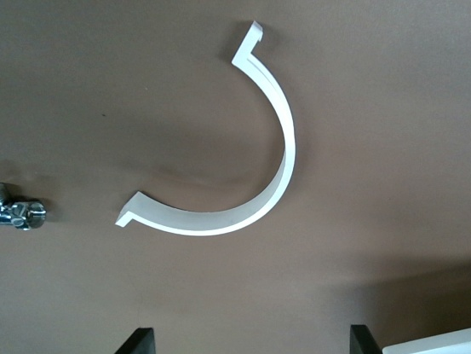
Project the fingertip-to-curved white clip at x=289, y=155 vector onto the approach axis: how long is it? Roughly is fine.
The curved white clip at x=289, y=155 lies ahead of the gripper tips, along the gripper axis, by 9 cm.
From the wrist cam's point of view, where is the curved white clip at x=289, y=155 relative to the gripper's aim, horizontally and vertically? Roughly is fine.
The in-plane displacement between the gripper axis and the curved white clip at x=289, y=155 amounts to 2 cm right and 9 cm up.
